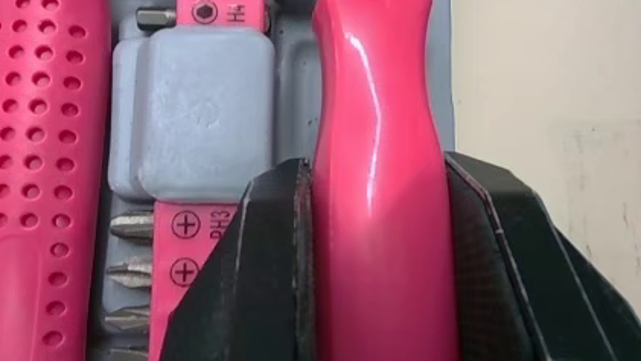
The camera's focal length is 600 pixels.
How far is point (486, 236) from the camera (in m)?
0.071
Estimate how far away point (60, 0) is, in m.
0.099
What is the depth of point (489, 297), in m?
0.068
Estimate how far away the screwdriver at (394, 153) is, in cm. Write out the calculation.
True size ~ 1.9 cm
Endpoints: (316, 155), (443, 153)
Size in the image = sqrt((443 - 316)**2 + (155 - 153)**2) = 127 px
Distance from the camera = focal length * true size / size in the image = 600 * 1.9 / 127 = 9.0 cm
